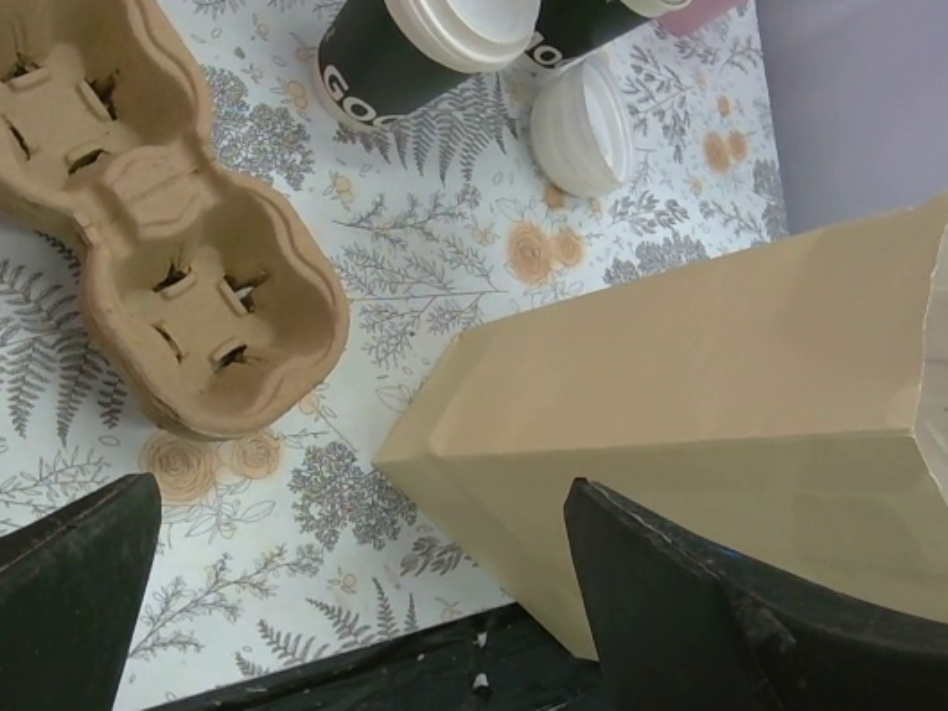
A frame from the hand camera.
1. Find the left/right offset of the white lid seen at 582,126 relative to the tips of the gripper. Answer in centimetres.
The TCP must translate sideways to align with the white lid seen at 582,126, by 14.1 cm to the right.
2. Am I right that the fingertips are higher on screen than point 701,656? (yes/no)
Yes.
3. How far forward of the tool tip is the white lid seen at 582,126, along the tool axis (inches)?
Projected onto the approach axis, the distance from the fingertips to the white lid seen at 582,126 comes to 14.4 in.
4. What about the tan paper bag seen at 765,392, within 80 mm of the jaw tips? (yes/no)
no
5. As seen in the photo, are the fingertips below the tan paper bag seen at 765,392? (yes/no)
Yes.
